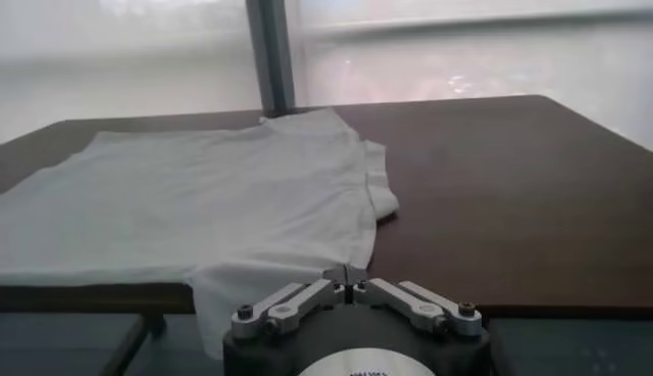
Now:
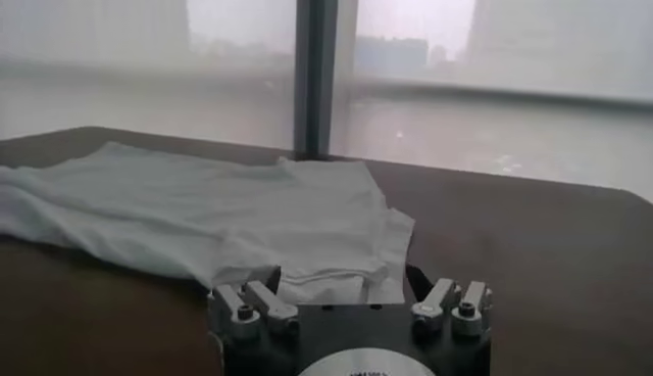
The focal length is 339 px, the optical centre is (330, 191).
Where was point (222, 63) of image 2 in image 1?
[175, 37]
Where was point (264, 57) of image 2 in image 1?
[215, 24]
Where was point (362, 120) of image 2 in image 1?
[320, 68]
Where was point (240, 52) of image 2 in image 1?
[190, 23]
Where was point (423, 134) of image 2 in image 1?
[376, 71]
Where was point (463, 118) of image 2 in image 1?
[408, 50]
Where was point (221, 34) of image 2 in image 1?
[167, 7]
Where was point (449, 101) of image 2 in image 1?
[393, 37]
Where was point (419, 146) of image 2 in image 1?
[375, 83]
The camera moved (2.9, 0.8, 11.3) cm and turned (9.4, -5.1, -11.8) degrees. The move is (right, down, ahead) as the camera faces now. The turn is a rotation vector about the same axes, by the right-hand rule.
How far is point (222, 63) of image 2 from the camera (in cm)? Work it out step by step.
Same point in image 1: (175, 37)
Lens distortion: small
With the camera's turn undone = (175, 37) rotated by (-9.4, 5.1, 11.8) degrees = (244, 81)
Parallax in x = 244 - 222 = 22 px
Pixels from centre = 244 - 330 = -86 px
Depth = (focal length * move right - pixels from centre * move ahead) / parallax = (339 * 2.9 - (-86) * 11.3) / 22 = (983.1 - (-971.8)) / 22 = 1954.9 / 22 = 88.9 cm
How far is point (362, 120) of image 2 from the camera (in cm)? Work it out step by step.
Same point in image 1: (320, 68)
Lens distortion: small
With the camera's turn undone = (320, 68) rotated by (-9.4, 5.1, 11.8) degrees = (369, 131)
Parallax in y = 131 - 120 = 11 px
Pixels from centre = 131 - 191 = -60 px
Depth = (focal length * move down - pixels from centre * move ahead) / parallax = (339 * 0.8 - (-60) * 11.3) / 11 = (271.2 - (-678)) / 11 = 949.2 / 11 = 86.3 cm
